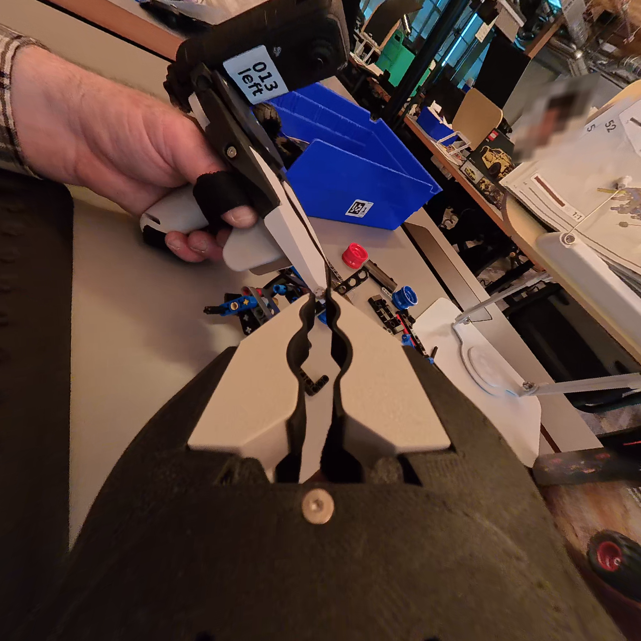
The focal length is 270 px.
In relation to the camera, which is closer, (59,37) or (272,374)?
(272,374)

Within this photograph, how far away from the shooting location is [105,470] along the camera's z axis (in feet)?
0.47

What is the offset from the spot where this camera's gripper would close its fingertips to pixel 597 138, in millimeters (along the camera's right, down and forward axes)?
(269, -163, 110)

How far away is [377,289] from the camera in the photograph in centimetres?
37.7

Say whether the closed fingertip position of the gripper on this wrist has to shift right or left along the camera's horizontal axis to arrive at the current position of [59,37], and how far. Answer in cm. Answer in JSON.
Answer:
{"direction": "left", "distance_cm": 31.6}

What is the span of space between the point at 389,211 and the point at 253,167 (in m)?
0.36

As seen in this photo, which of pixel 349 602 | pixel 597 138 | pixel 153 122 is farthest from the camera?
pixel 597 138

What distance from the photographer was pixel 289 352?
92mm

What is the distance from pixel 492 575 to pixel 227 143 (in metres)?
0.19

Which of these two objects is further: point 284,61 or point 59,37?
point 59,37

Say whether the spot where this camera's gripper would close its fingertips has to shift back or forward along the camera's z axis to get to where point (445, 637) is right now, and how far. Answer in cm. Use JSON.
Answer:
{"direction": "back", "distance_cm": 11.6}

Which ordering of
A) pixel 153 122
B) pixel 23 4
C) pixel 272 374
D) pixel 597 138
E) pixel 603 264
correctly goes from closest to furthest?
pixel 272 374 < pixel 153 122 < pixel 603 264 < pixel 597 138 < pixel 23 4

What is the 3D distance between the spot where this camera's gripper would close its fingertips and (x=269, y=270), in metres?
0.07

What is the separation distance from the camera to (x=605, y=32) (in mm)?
4726

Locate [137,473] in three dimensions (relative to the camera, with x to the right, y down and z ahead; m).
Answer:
(-0.039, 0.033, 0.058)

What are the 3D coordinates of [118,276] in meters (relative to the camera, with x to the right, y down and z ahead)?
(-0.153, -0.033, 0.204)

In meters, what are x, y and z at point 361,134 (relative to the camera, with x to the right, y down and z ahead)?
(0.081, -0.365, 0.528)

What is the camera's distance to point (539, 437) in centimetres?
37.6

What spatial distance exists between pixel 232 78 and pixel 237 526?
243mm

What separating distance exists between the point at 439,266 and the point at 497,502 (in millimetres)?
540

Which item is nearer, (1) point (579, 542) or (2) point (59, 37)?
(1) point (579, 542)

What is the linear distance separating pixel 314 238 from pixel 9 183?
0.21 meters

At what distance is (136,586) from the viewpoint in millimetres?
40

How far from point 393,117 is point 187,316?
3.407 ft

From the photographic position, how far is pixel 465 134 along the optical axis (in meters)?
1.78

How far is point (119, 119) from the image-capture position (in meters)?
0.15

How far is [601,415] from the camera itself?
226.5 cm
